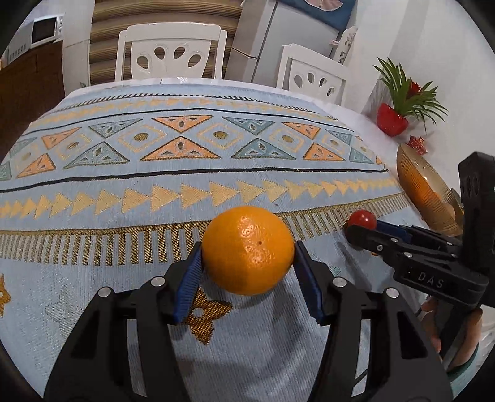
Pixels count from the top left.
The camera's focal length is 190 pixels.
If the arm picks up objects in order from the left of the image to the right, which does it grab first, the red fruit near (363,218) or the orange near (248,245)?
the orange
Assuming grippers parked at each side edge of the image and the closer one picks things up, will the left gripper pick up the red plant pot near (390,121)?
no
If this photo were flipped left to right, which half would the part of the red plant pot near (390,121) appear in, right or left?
left
